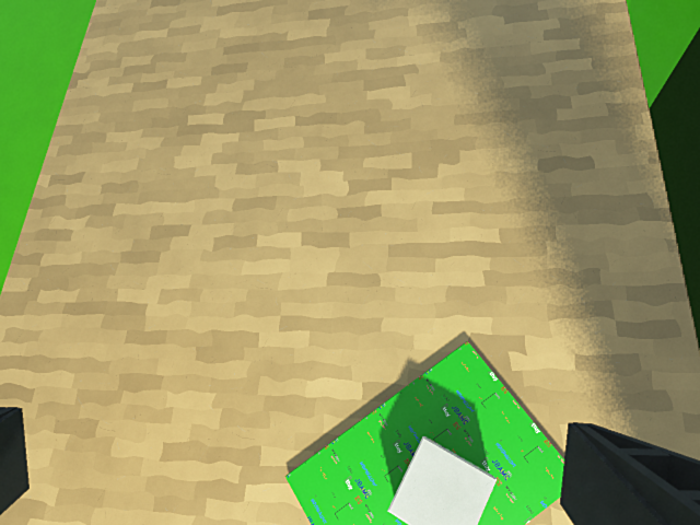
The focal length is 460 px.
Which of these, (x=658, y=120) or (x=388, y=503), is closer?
(x=388, y=503)

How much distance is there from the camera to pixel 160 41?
2.247 ft

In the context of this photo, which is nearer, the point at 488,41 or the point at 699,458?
the point at 699,458

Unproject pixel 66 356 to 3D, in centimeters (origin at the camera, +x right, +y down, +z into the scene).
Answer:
(-32.4, 10.7, 52.8)

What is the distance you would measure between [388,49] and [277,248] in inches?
11.82

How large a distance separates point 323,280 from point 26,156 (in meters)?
1.84

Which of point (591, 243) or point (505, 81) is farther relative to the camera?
point (505, 81)

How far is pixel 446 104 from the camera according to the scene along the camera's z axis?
1.811 ft

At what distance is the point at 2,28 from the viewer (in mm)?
2117

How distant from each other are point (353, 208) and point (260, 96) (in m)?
0.22

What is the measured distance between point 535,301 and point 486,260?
0.06m

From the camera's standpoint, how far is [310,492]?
16.43 inches

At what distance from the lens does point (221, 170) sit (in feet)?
1.90

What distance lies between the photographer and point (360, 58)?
0.60 m

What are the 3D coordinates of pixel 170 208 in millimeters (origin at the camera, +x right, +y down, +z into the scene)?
(-223, -67, 574)

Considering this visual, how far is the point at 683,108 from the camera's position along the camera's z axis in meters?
0.95

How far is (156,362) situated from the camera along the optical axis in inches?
19.85
